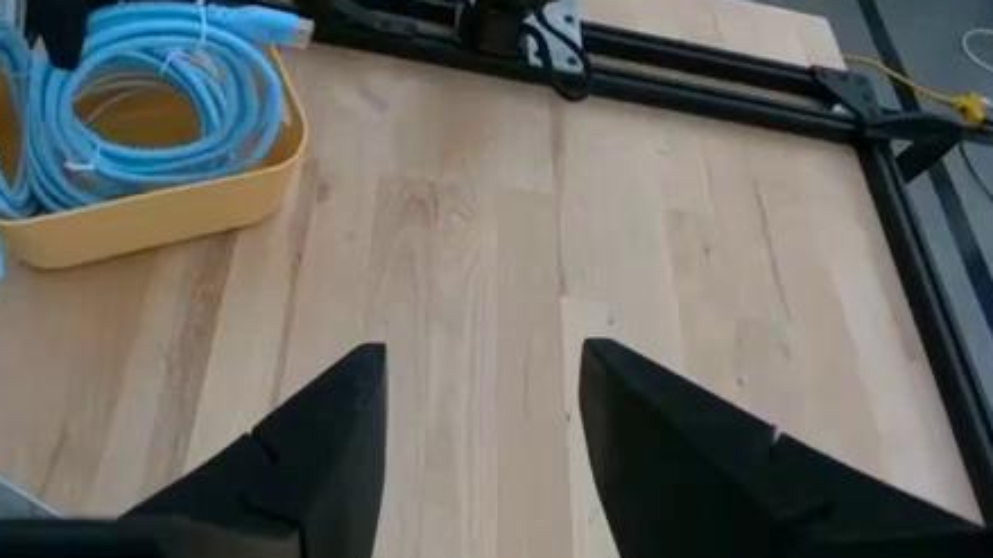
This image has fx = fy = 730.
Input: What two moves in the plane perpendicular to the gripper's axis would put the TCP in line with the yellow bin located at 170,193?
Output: Left: 15.5 cm; down: 6.9 cm.
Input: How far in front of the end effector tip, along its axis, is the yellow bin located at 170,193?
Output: 32.4 cm.
